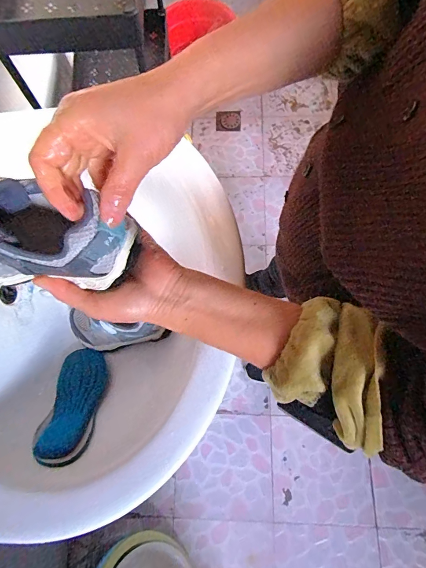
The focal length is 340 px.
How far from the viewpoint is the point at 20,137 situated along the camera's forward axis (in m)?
0.506

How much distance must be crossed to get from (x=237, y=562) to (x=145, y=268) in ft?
3.575

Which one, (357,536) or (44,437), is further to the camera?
(357,536)

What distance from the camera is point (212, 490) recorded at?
1032 mm

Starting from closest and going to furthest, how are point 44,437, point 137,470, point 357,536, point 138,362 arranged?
1. point 137,470
2. point 44,437
3. point 138,362
4. point 357,536

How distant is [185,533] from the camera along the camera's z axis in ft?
3.286

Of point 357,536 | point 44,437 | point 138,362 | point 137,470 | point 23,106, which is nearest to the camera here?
point 137,470

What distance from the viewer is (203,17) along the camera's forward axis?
126.5cm

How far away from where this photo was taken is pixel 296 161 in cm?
132.0

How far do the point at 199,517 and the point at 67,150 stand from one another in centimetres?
111.4

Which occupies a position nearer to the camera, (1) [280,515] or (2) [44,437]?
(2) [44,437]

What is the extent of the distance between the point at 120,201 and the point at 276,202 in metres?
1.135

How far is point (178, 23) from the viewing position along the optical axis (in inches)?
49.13

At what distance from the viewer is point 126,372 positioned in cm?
47.1

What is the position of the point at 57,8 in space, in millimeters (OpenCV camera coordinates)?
(-231, -409, 508)

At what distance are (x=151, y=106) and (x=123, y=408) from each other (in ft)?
1.146

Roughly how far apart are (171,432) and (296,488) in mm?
857

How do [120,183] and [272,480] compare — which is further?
[272,480]

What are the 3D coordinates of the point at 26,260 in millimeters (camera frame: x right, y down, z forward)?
(-130, -16, 239)

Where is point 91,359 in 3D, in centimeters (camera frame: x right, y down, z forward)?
(-17.8, 11.1, 50.3)

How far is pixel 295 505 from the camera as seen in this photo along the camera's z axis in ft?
3.317

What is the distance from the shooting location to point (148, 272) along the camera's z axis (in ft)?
0.919

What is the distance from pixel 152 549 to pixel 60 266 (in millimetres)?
1062
